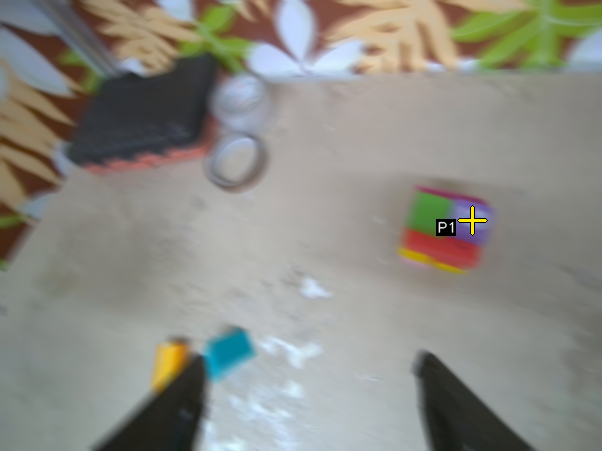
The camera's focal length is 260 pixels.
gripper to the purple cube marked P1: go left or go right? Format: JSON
{"value": "right"}
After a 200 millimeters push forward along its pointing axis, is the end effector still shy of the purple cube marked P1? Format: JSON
{"value": false}
